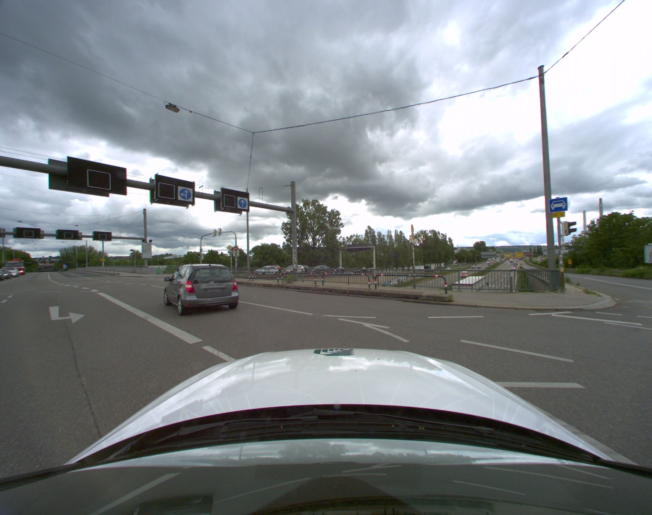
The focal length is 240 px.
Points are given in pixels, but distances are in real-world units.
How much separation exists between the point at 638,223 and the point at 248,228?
67072 millimetres

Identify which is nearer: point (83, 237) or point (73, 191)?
point (73, 191)

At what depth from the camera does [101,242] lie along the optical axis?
34930 millimetres

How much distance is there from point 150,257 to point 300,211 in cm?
3632

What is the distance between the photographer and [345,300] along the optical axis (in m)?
10.2

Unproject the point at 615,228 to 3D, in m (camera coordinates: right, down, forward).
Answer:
(54.68, -5.18, 46.82)

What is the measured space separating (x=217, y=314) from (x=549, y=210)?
47.1 feet

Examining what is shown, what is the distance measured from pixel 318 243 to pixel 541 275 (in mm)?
53563

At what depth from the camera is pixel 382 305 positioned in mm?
8601

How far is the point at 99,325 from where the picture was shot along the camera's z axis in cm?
653

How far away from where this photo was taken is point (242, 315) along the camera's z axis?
24.5 feet

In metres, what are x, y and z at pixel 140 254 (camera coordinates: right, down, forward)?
(-29.04, -0.18, 37.32)

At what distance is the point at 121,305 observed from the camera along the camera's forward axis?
390 inches

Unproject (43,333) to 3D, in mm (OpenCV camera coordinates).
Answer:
(-7087, 1882, 6016)

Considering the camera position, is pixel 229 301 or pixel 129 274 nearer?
pixel 229 301

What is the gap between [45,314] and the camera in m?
8.50

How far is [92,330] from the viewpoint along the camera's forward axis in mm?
6095

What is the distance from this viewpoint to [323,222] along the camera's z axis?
212 feet

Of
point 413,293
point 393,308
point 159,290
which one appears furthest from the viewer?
point 159,290

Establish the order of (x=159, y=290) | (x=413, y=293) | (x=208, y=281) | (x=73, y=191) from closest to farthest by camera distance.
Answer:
1. (x=208, y=281)
2. (x=413, y=293)
3. (x=73, y=191)
4. (x=159, y=290)

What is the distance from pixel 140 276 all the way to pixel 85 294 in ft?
83.4

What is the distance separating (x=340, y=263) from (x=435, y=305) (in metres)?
59.0

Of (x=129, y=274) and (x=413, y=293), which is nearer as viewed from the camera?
(x=413, y=293)
